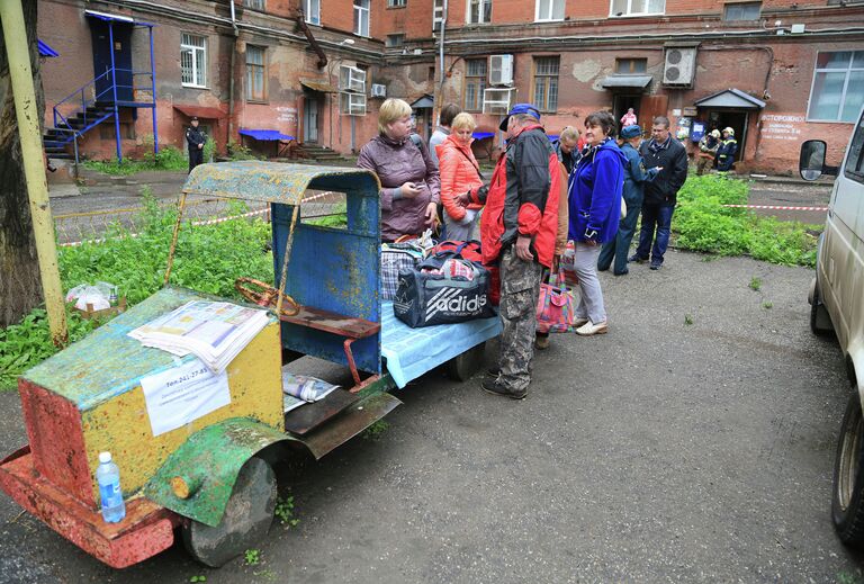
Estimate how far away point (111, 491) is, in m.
2.402
